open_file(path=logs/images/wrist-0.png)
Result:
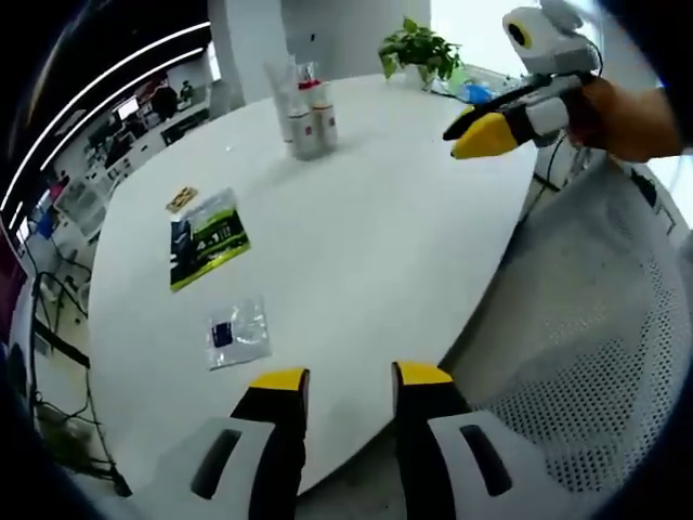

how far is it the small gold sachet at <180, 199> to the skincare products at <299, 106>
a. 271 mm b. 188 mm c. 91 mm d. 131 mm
a. 271 mm
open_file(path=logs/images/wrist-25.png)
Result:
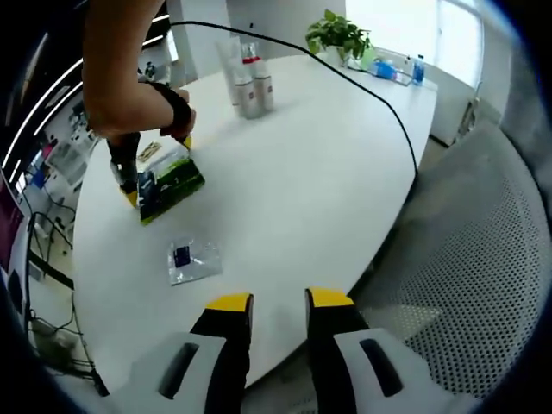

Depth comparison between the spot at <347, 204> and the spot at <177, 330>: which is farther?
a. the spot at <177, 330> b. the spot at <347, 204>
b. the spot at <347, 204>
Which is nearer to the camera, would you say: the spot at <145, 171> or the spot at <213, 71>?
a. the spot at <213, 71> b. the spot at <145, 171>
b. the spot at <145, 171>
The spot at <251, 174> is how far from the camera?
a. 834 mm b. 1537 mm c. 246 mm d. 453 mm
c. 246 mm
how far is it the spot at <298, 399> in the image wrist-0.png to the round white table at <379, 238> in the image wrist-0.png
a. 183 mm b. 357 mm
a. 183 mm
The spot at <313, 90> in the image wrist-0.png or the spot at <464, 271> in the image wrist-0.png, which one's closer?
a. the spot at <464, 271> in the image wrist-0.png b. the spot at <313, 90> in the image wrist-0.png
a. the spot at <464, 271> in the image wrist-0.png
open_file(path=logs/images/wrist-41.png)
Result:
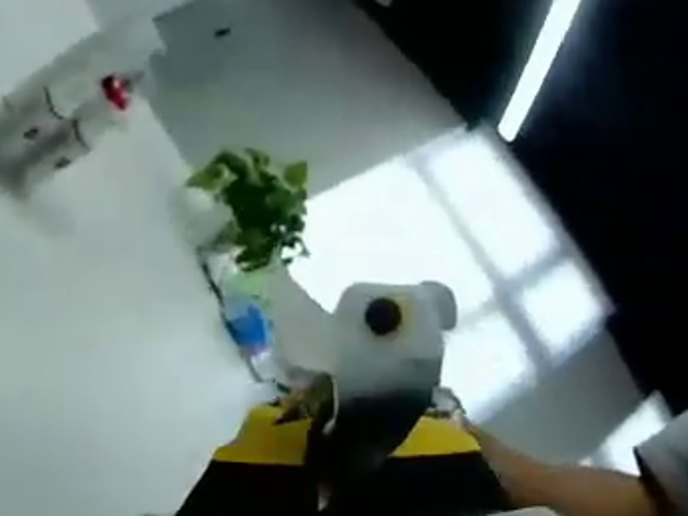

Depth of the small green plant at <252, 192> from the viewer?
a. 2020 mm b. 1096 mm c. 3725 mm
b. 1096 mm
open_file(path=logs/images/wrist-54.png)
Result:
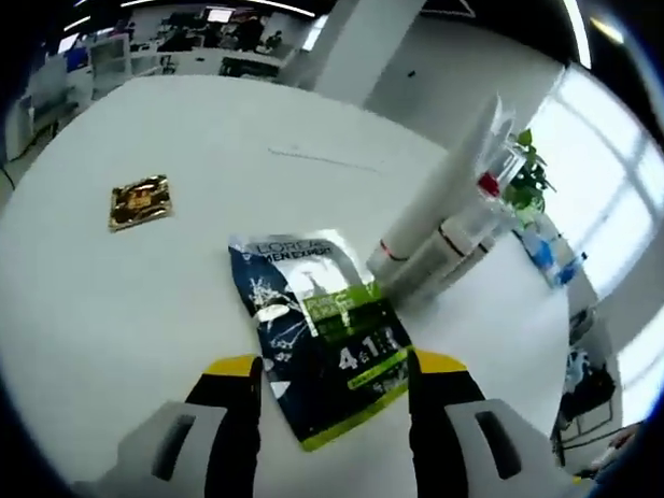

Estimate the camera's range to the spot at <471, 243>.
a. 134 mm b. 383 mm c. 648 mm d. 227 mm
a. 134 mm
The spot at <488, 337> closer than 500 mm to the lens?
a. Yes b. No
a. Yes
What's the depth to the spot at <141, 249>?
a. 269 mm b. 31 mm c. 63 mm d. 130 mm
d. 130 mm
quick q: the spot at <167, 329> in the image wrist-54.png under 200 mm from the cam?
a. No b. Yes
b. Yes
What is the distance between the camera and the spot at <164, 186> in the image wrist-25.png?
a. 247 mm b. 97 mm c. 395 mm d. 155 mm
a. 247 mm
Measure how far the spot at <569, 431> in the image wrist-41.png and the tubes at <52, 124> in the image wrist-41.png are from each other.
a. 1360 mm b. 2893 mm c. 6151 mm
b. 2893 mm
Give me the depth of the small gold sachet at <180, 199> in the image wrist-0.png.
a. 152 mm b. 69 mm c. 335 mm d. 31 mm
c. 335 mm
